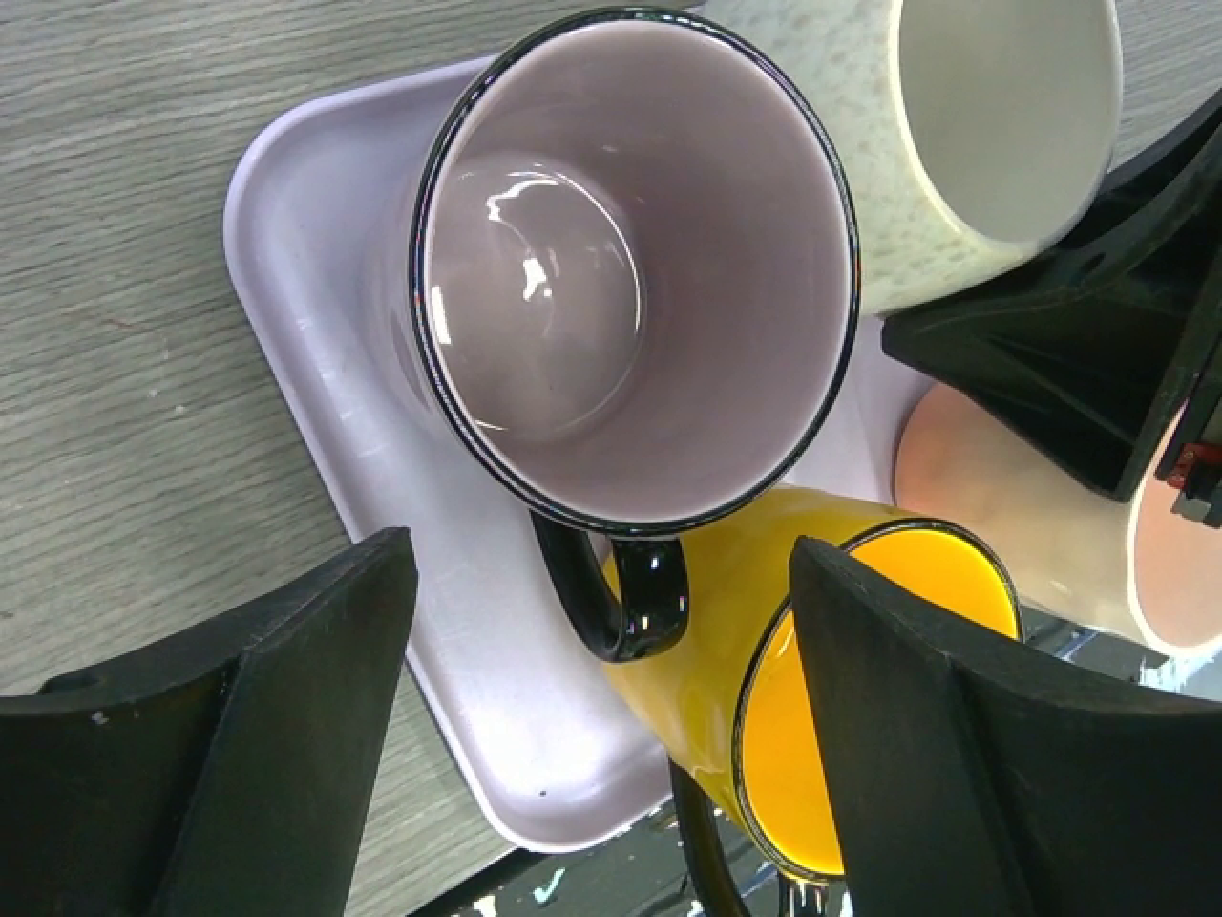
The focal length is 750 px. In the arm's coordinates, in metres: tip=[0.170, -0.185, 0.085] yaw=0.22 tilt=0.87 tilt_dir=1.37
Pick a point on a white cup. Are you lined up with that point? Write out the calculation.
White cup: pixel (969, 113)
Spot straight below the gripper: (579, 537)
Offset right in the image ≈ 0.111 m
Offset up in the image ≈ 0.104 m
Image right, in the arm's axes = (cos(yaw), sin(yaw)) = (cos(0.22), sin(0.22)) = (0.976, 0.218)
Image up, in the arm's axes = (-sin(yaw), cos(yaw)) = (-0.218, 0.976)
Move = offset right * image right + offset up * image up = 0.111 * (0.976, 0.218) + 0.104 * (-0.218, 0.976) = (0.086, 0.126) m
Goal = tip + move = (0.170, -0.185) + (0.086, 0.126) = (0.256, -0.059) m
Length of the move = sqrt(0.086^2 + 0.126^2) = 0.153 m
Lined up (within 0.02 m)? 0.153 >= 0.02, so no
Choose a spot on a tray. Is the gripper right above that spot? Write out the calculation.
Tray: pixel (558, 763)
Spot straight below the gripper: (579, 537)
Offset right in the image ≈ 0.022 m, ignoring height (the point only appears left of the landing spot because of the viewpoint)
Offset up in the image ≈ -0.086 m
Image right, in the arm's axes = (cos(yaw), sin(yaw)) = (cos(0.22), sin(0.22)) = (0.976, 0.218)
Image up, in the arm's axes = (-sin(yaw), cos(yaw)) = (-0.218, 0.976)
Move = offset right * image right + offset up * image up = 0.022 * (0.976, 0.218) + (-0.086) * (-0.218, 0.976) = (0.040, -0.079) m
Goal = tip + move = (0.170, -0.185) + (0.040, -0.079) = (0.210, -0.264) m
Length of the move = sqrt(0.040^2 + (-0.079)^2) = 0.089 m
Lined up (within 0.02 m)? 0.089 >= 0.02, so no
